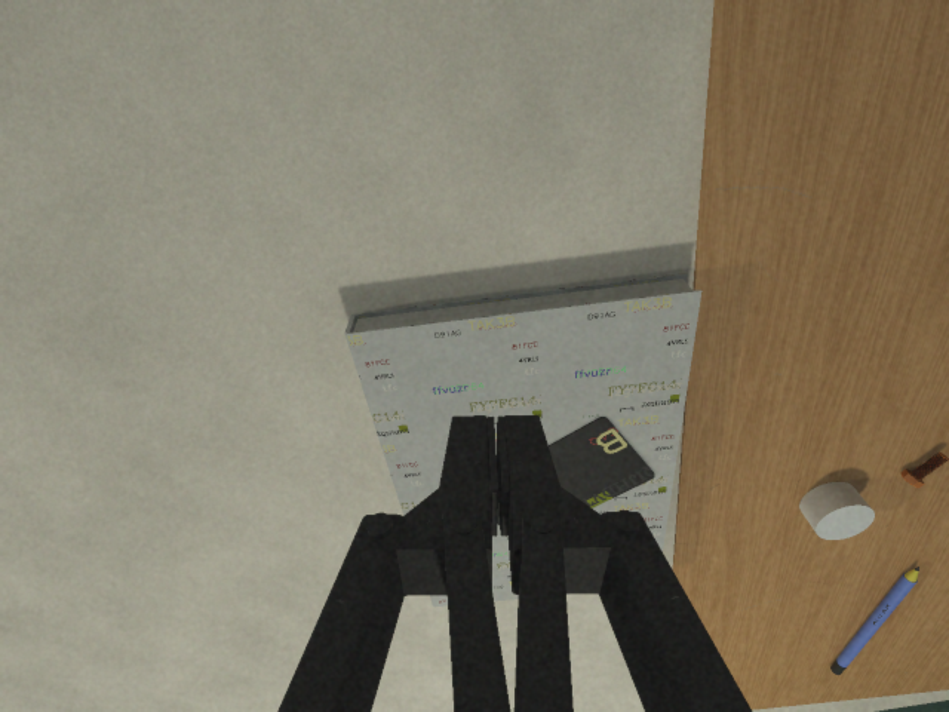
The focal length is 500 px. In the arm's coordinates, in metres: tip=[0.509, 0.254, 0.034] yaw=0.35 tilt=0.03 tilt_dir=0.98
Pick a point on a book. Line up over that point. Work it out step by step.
Book: at (533, 371)
Spot straight below the gripper: (480, 262)
Offset right in the image ≈ 0.023 m
Offset up in the image ≈ -0.045 m
Image right, in the arm's axes = (cos(yaw), sin(yaw)) = (cos(0.35), sin(0.35)) = (0.939, 0.343)
Image up, in the arm's axes = (-sin(yaw), cos(yaw)) = (-0.343, 0.939)
Move = offset right × image right + offset up × image up = 0.023 × (0.939, 0.343) + (-0.045) × (-0.343, 0.939) = (0.037, -0.034) m
Goal = tip + move = (0.509, 0.254) + (0.037, -0.034) = (0.546, 0.220) m
Length of the move = √(0.037² + (-0.034)²) = 0.050 m
Lined up before the move (within 0.02 m)? 0.050 ≥ 0.02, so no
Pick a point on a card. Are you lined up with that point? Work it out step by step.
Card: at (598, 463)
Spot straight below the gripper: (480, 262)
Offset right in the image ≈ 0.059 m
Offset up in the image ≈ -0.101 m
Image right, in the arm's axes = (cos(yaw), sin(yaw)) = (cos(0.35), sin(0.35)) = (0.939, 0.343)
Image up, in the arm's axes = (-sin(yaw), cos(yaw)) = (-0.343, 0.939)
Move = offset right × image right + offset up × image up = 0.059 × (0.939, 0.343) + (-0.101) × (-0.343, 0.939) = (0.090, -0.075) m
Goal = tip + move = (0.509, 0.254) + (0.090, -0.075) = (0.599, 0.179) m
Length of the move = √(0.090² + (-0.075)²) = 0.117 m
Lined up (within 0.02 m)? 0.117 ≥ 0.02, so no
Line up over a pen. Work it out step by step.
Pen: at (875, 620)
Spot straight below the gripper: (480, 262)
Offset right in the image ≈ 0.289 m
Offset up in the image ≈ -0.283 m
Image right, in the arm's axes = (cos(yaw), sin(yaw)) = (cos(0.35), sin(0.35)) = (0.939, 0.343)
Image up, in the arm's axes = (-sin(yaw), cos(yaw)) = (-0.343, 0.939)
Move = offset right × image right + offset up × image up = 0.289 × (0.939, 0.343) + (-0.283) × (-0.343, 0.939) = (0.368, -0.167) m
Goal = tip + move = (0.509, 0.254) + (0.368, -0.167) = (0.877, 0.087) m
Length of the move = √(0.368² + (-0.167)²) = 0.404 m
Lined up before the move (within 0.02 m)? 0.404 ≥ 0.02, so no
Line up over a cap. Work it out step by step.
Cap: at (837, 511)
Spot straight below the gripper: (480, 262)
Offset right in the image ≈ 0.195 m
Offset up in the image ≈ -0.142 m
Image right, in the arm's axes = (cos(yaw), sin(yaw)) = (cos(0.35), sin(0.35)) = (0.939, 0.343)
Image up, in the arm's axes = (-sin(yaw), cos(yaw)) = (-0.343, 0.939)
Move = offset right × image right + offset up × image up = 0.195 × (0.939, 0.343) + (-0.142) × (-0.343, 0.939) = (0.232, -0.066) m
Goal = tip + move = (0.509, 0.254) + (0.232, -0.066) = (0.741, 0.188) m
Length of the move = √(0.232² + (-0.066)²) = 0.241 m
Lined up before the move (within 0.02 m)? 0.241 ≥ 0.02, so no
